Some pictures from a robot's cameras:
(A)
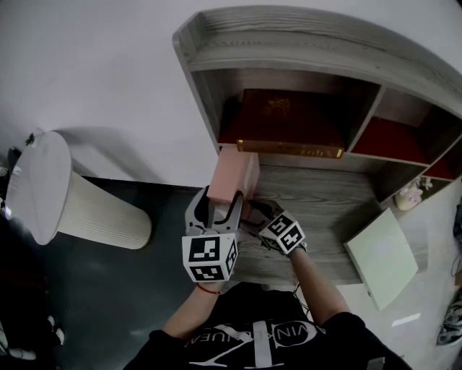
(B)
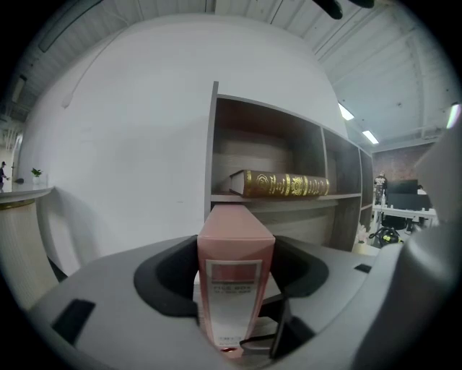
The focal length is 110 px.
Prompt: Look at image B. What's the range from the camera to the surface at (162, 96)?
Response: I'd say 297mm.

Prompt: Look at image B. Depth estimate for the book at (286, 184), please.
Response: Its depth is about 188mm.

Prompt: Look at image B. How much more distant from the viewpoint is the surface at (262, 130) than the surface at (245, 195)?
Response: Something like 139mm.

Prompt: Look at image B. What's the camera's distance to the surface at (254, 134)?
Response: Close to 345mm.

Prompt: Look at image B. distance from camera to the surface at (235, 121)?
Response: It's about 282mm away.

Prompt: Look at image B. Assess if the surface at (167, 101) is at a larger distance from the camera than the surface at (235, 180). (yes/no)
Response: Yes

